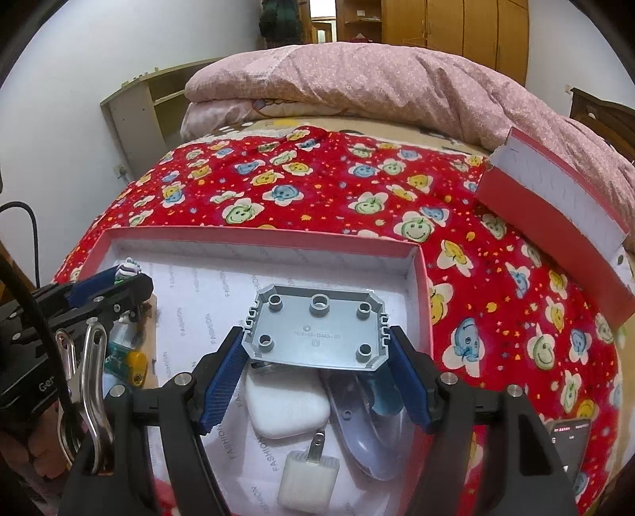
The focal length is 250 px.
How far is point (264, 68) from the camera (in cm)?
46.4
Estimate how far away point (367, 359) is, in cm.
10.3
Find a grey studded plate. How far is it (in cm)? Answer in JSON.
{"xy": [317, 333], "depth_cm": 11.3}
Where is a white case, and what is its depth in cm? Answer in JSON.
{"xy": [287, 411], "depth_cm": 10.4}
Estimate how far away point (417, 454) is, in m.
0.09
